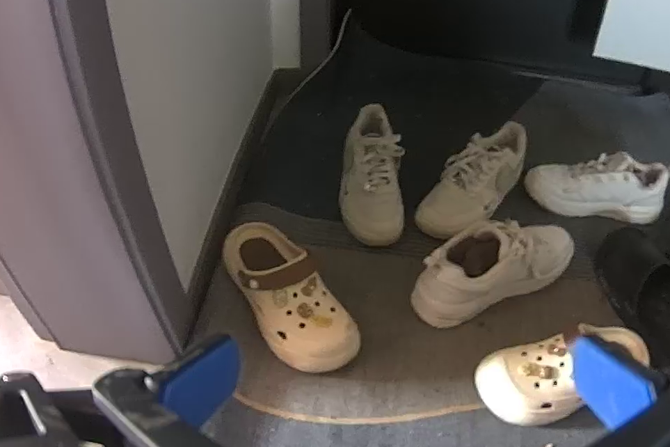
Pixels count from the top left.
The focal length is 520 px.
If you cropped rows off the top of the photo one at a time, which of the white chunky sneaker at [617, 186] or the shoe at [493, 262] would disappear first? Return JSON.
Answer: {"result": "the white chunky sneaker"}
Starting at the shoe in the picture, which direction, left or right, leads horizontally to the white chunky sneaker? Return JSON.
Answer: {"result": "right"}
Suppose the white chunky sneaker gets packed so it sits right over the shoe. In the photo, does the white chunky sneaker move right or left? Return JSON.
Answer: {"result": "left"}
